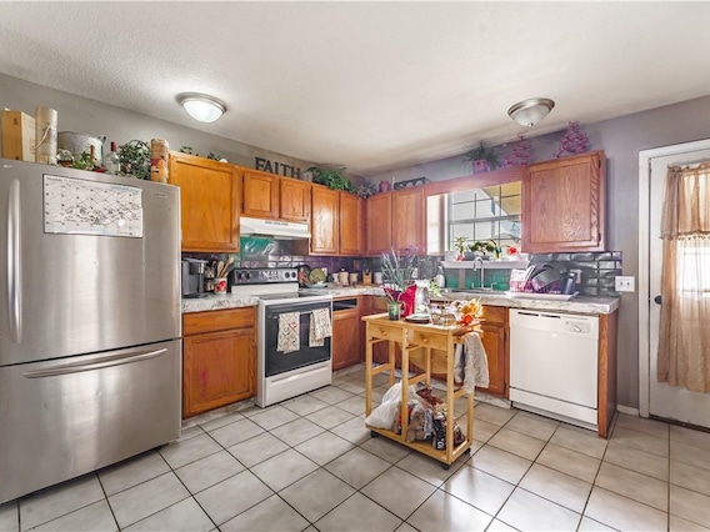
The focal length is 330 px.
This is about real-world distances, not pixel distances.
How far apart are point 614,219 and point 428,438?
96.3 inches

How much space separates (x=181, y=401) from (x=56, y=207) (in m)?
1.50

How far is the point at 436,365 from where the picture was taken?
91.2 inches

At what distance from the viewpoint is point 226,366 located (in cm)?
279

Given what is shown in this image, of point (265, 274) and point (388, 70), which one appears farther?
point (265, 274)

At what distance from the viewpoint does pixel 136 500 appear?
181 centimetres

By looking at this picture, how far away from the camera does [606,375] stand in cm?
230

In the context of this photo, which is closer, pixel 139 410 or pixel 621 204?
pixel 139 410

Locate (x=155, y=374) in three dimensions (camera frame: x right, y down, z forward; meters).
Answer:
(-1.32, 0.72, 2.24)

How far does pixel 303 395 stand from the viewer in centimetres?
317

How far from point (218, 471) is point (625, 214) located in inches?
144

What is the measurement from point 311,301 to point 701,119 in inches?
138

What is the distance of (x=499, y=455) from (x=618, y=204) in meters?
2.32

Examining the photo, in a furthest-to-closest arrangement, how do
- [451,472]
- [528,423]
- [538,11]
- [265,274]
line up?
1. [265,274]
2. [528,423]
3. [451,472]
4. [538,11]

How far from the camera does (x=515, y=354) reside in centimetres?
273

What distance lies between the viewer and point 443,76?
7.36 feet

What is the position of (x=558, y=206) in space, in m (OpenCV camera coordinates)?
(1.84, -0.54, 2.87)

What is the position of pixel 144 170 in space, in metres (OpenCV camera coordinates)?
(-1.67, -0.76, 2.69)

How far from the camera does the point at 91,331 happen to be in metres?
2.01

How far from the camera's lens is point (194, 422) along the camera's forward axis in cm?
263

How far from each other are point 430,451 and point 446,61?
2486mm

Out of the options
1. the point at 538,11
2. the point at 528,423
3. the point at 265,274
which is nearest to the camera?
the point at 538,11

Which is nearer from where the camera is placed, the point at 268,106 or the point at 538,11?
the point at 538,11
